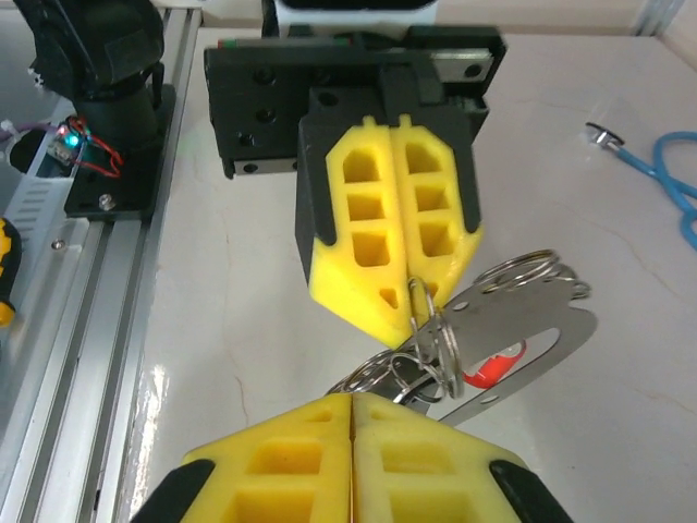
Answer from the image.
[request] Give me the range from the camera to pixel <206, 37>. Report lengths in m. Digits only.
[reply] 0.560
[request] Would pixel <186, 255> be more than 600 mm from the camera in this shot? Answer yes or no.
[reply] No.
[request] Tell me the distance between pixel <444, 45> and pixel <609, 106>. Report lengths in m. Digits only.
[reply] 0.503
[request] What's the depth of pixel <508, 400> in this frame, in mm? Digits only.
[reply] 287
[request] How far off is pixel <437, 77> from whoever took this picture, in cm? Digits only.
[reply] 13.6
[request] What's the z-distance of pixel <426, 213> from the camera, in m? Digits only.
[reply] 0.125
